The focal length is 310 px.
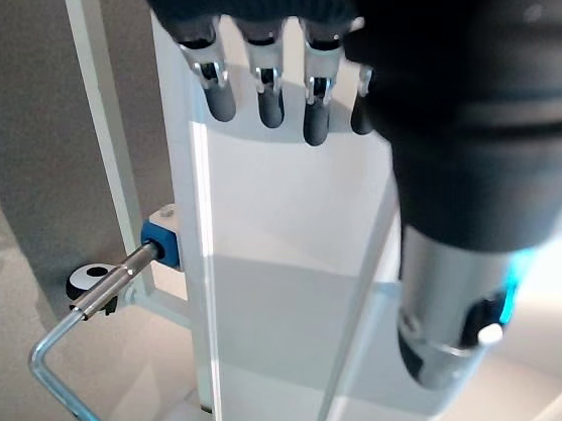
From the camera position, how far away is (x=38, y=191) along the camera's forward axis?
539 millimetres

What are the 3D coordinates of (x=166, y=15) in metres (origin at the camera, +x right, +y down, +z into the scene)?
(-0.028, -0.049, 0.084)

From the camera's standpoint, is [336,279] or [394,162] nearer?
[394,162]

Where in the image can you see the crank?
(42,352)

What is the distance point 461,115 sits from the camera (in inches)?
1.91

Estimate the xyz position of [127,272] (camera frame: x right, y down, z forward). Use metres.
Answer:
(-0.146, 0.059, 0.311)

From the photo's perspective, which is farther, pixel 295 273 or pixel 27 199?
pixel 27 199

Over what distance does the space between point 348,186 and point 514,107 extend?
12.5cm

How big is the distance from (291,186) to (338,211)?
3.2 centimetres

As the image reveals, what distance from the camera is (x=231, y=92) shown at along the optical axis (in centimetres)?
17.0

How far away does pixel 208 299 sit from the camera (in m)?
0.27

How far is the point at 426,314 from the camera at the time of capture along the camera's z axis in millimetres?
74

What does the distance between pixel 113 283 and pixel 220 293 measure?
11.5cm

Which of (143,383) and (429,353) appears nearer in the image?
(429,353)

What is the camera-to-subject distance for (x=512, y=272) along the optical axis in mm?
61

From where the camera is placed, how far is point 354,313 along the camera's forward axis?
7.99 inches

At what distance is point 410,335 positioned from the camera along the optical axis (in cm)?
8.2

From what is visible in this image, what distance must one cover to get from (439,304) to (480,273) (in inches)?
0.52

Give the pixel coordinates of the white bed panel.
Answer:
[276,302]
